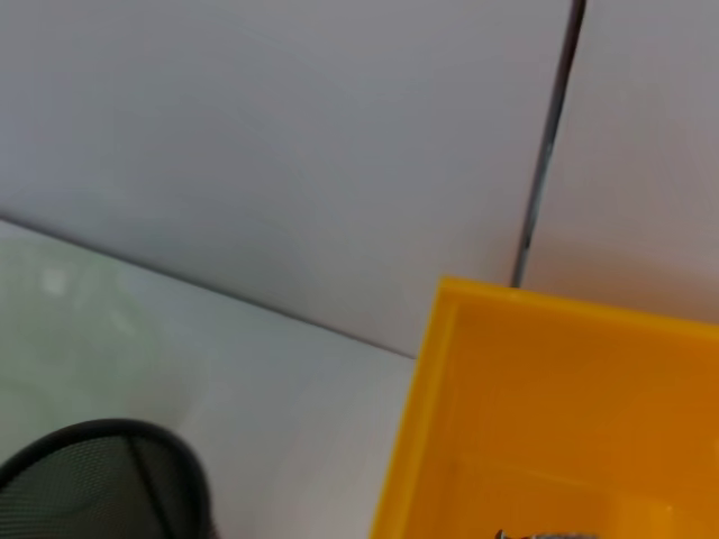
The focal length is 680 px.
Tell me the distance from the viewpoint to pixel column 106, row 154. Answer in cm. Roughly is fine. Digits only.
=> 40
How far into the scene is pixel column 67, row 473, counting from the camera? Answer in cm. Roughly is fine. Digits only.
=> 25
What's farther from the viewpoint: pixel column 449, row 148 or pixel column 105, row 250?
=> pixel column 105, row 250
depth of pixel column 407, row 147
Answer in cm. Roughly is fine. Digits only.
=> 31
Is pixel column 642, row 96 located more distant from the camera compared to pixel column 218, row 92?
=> no
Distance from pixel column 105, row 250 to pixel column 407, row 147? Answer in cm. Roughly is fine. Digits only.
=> 26
